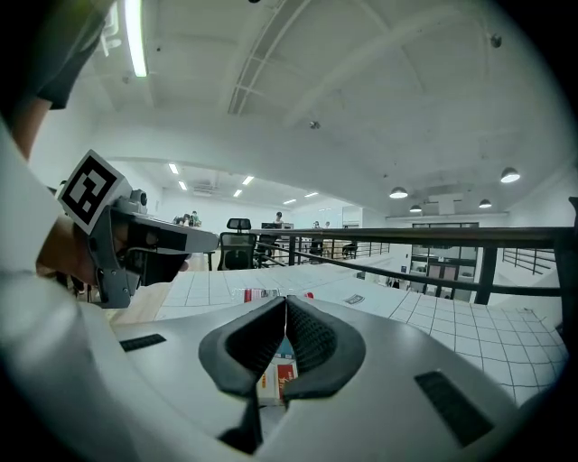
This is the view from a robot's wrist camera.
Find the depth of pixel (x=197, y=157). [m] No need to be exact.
2.1
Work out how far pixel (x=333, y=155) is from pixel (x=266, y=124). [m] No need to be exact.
2.1
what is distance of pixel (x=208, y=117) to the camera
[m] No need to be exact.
2.1
